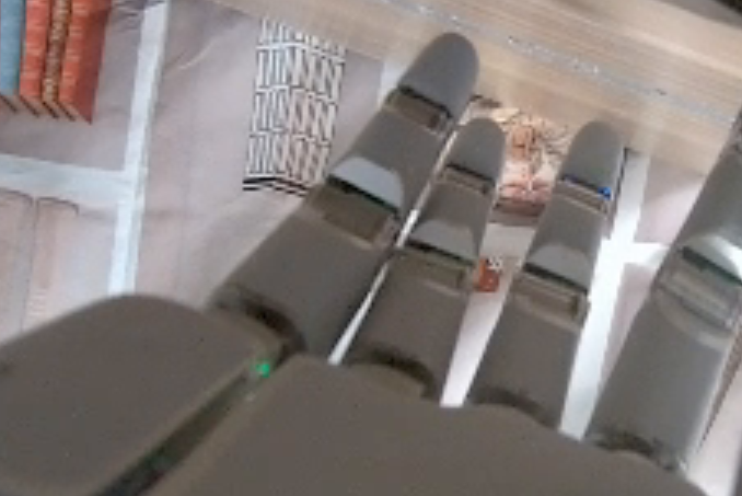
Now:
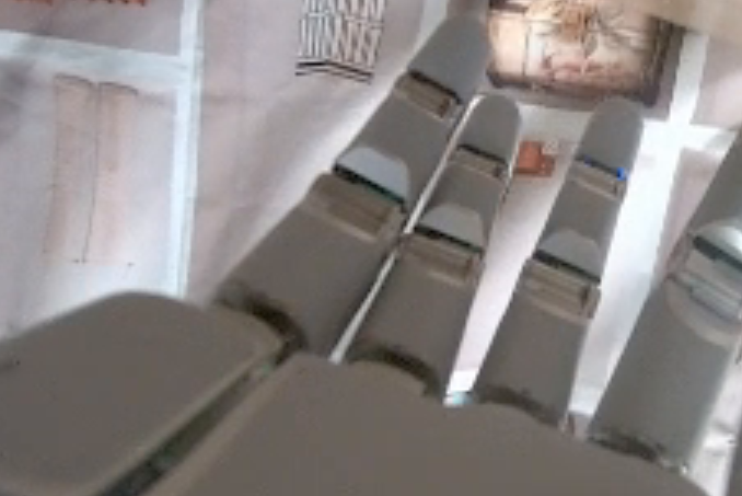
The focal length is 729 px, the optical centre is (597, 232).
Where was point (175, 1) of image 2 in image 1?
[122, 119]
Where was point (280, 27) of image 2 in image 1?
[228, 145]
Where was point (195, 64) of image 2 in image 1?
[139, 179]
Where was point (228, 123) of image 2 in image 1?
[168, 238]
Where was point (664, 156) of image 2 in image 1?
[608, 271]
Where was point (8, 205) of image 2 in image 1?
out of view
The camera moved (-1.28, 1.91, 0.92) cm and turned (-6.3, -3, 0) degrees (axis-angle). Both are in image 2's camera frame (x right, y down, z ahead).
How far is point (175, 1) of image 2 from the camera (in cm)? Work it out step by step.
Same point in image 1: (122, 119)
Lens distortion: small, but non-square pixels can throw off triangulation
Depth by eye ≈ 54.1 cm
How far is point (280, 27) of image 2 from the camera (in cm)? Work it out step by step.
Same point in image 1: (228, 145)
Lens distortion: small, but non-square pixels can throw off triangulation
Depth by eye ≈ 54.0 cm
